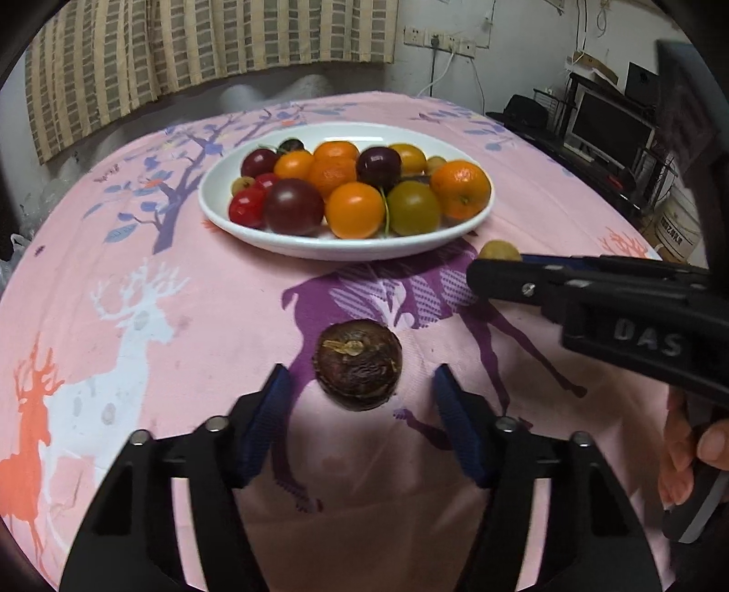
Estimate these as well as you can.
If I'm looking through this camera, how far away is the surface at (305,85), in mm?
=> 778
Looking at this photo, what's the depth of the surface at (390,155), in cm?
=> 16.1
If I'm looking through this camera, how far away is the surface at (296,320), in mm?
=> 150
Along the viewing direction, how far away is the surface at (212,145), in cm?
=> 33.8
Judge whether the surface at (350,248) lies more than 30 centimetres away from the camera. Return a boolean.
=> false
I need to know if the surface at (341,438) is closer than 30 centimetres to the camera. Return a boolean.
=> true
